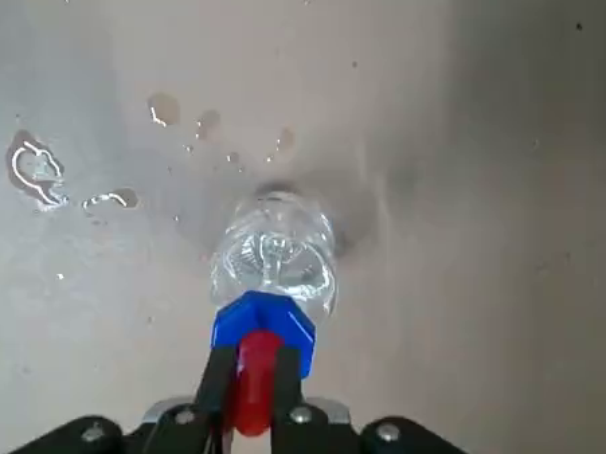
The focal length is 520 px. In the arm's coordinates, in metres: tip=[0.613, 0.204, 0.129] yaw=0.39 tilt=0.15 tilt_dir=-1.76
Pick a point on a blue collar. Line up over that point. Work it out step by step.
Blue collar: pixel (261, 327)
Where the gripper would land: (258, 372)
Error right in the image: about -0.001 m
Error up in the image: about 0.007 m
Image right, in the arm's axes = (cos(yaw), sin(yaw)) = (cos(0.39), sin(0.39)) = (0.925, 0.380)
Image up, in the arm's axes = (-sin(yaw), cos(yaw)) = (-0.380, 0.925)
Move = error right * image right + error up * image up = -0.001 * (0.925, 0.380) + 0.007 * (-0.380, 0.925) = (-0.004, 0.006) m
Goal = tip + move = (0.613, 0.204) + (-0.004, 0.006) = (0.609, 0.210) m
Distance to move = sqrt((-0.004)^2 + 0.006^2) = 0.007 m
Lined up to begin with (within 0.02 m)? 0.007 < 0.02, so yes
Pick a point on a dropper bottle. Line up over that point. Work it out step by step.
Dropper bottle: pixel (274, 255)
Where the gripper would land: (258, 372)
Error right in the image: about -0.002 m
Error up in the image: about 0.013 m
Image right, in the arm's axes = (cos(yaw), sin(yaw)) = (cos(0.39), sin(0.39)) = (0.925, 0.380)
Image up, in the arm's axes = (-sin(yaw), cos(yaw)) = (-0.380, 0.925)
Move = error right * image right + error up * image up = -0.002 * (0.925, 0.380) + 0.013 * (-0.380, 0.925) = (-0.007, 0.011) m
Goal = tip + move = (0.613, 0.204) + (-0.007, 0.011) = (0.606, 0.215) m
Distance to move = sqrt((-0.007)^2 + 0.011^2) = 0.013 m
Lined up to begin with (within 0.02 m)? 0.013 < 0.02, so yes
